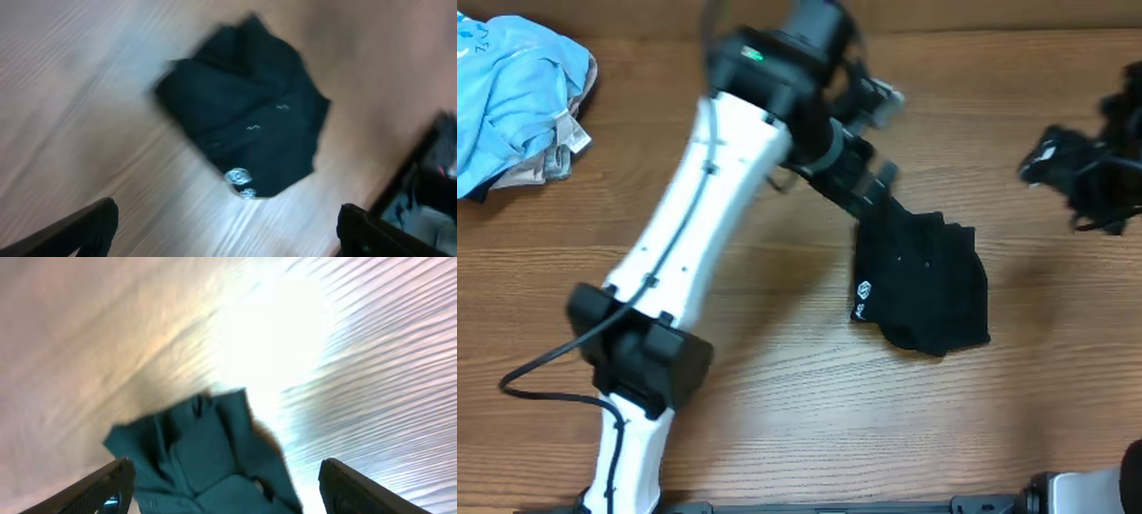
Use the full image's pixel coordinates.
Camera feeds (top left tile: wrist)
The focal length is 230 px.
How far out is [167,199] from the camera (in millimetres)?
298

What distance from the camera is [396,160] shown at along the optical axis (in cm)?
41.6

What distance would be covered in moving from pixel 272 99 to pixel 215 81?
64 mm

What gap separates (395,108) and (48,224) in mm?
535

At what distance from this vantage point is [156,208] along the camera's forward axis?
0.295 m

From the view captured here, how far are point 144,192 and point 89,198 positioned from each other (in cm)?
6.1

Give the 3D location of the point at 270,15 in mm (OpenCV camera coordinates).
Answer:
(55, -154, 313)

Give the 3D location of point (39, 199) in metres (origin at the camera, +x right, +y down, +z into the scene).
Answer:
(-0.211, 0.079, 0.255)

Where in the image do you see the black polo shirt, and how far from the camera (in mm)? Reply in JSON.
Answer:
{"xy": [246, 114], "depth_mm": 247}

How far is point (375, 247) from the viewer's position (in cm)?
7.2

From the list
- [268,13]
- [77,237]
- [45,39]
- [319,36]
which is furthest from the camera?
[319,36]

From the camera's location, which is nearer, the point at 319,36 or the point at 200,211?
the point at 200,211

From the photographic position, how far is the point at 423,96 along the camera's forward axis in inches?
16.50

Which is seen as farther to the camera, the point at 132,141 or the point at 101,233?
the point at 132,141

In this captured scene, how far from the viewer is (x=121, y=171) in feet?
0.910

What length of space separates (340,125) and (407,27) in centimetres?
20.9

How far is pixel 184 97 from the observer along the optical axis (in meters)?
0.246

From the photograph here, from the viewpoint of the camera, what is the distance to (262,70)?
24.9cm
